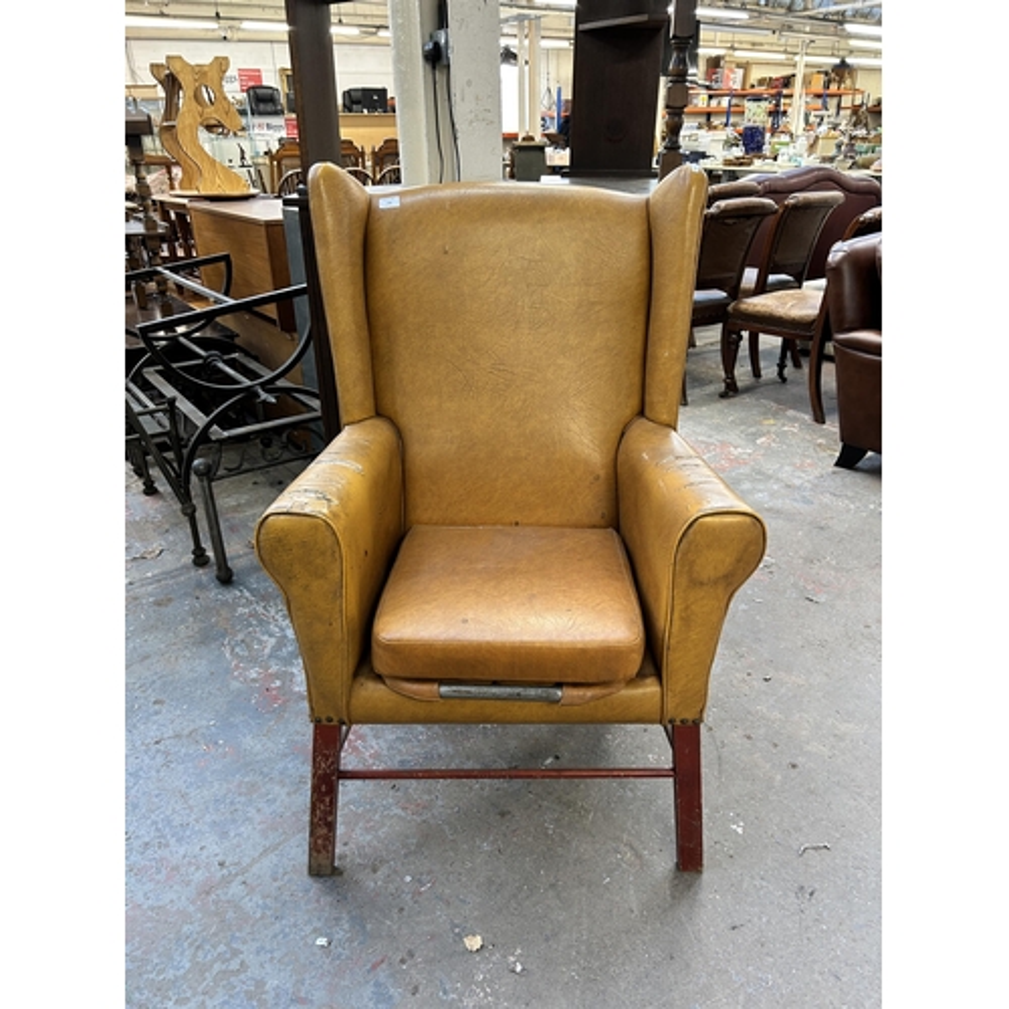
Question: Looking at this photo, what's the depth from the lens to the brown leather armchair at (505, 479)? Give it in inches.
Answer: around 70.6 in

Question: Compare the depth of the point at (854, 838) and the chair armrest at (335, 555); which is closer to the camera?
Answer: the chair armrest at (335, 555)

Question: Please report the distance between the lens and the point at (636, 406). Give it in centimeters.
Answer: around 177.9 cm

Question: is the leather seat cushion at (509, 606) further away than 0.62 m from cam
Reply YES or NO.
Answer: YES

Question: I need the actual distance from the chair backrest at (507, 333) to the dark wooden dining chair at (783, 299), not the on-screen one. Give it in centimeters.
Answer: around 216.5 cm

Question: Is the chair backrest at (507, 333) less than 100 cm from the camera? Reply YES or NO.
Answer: NO

